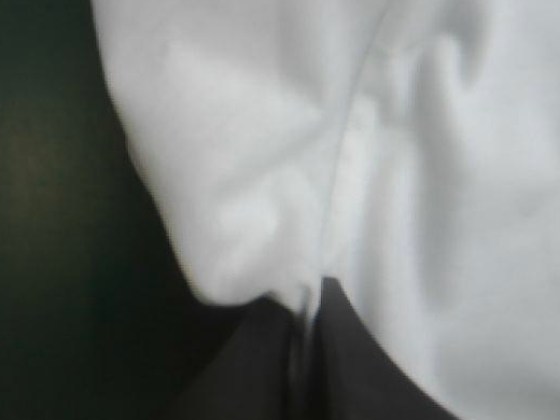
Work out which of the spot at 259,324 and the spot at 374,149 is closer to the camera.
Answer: the spot at 259,324
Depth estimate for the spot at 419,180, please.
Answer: approximately 13.1 centimeters
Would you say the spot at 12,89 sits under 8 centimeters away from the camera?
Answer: no
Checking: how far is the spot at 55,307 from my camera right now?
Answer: approximately 13.9 centimeters
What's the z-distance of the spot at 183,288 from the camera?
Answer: approximately 13.8 centimeters
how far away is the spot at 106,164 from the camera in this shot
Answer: approximately 13.3 centimeters
